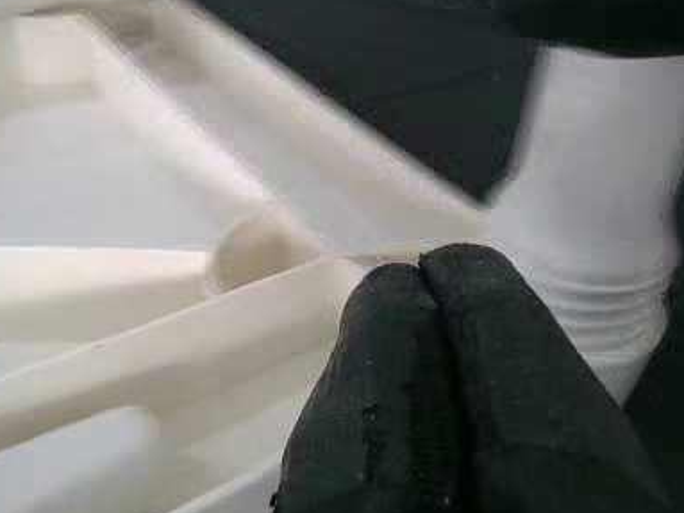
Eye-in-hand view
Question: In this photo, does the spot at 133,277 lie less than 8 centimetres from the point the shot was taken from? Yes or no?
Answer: No.

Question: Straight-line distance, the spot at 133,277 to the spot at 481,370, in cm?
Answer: It's about 14.1 centimetres.

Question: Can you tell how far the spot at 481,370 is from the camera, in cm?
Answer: It's about 6.8 centimetres away.

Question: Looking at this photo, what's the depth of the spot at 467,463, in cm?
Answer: Close to 6.3 centimetres.

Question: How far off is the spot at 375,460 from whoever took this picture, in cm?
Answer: The camera is 6.2 centimetres from the spot at 375,460.

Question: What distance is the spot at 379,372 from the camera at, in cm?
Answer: Roughly 6.9 centimetres from the viewpoint.

